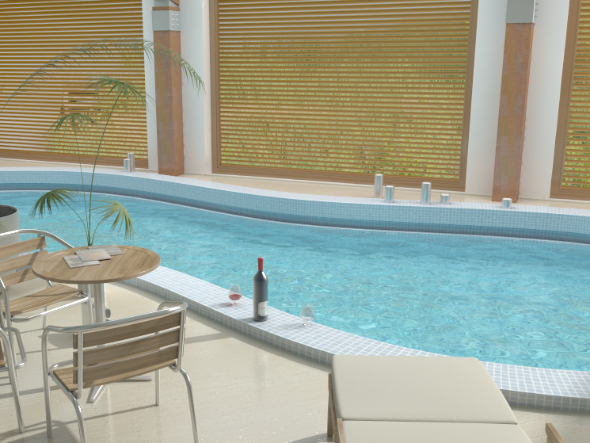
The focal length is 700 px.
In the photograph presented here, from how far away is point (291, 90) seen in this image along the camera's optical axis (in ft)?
35.1

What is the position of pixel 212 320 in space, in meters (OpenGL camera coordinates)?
(-0.59, -0.71, -4.97)

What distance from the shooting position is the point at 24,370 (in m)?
4.11

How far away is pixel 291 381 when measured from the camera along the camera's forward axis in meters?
4.06

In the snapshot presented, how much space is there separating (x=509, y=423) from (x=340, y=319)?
117 inches

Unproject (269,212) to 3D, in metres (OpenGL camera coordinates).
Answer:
(-0.33, 0.11, -9.19)

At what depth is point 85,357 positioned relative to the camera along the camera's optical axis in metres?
3.01

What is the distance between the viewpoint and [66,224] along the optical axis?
29.0ft

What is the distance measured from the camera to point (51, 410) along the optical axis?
3649 mm

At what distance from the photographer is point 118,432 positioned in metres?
3.46

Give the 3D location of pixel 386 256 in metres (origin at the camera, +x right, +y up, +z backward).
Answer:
(0.97, -0.37, -7.58)

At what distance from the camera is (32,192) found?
10.9 m

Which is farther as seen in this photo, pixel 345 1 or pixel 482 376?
pixel 345 1

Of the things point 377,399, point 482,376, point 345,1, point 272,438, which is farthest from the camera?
point 345,1

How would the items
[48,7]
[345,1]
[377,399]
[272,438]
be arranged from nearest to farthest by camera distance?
1. [377,399]
2. [272,438]
3. [345,1]
4. [48,7]

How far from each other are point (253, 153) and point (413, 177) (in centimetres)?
254

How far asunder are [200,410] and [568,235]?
5917mm

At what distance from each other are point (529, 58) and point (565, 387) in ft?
19.0

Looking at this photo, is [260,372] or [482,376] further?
[260,372]

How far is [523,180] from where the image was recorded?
9309mm

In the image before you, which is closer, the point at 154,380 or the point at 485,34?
the point at 154,380

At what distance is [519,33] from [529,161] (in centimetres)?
162

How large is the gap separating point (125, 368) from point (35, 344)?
164cm
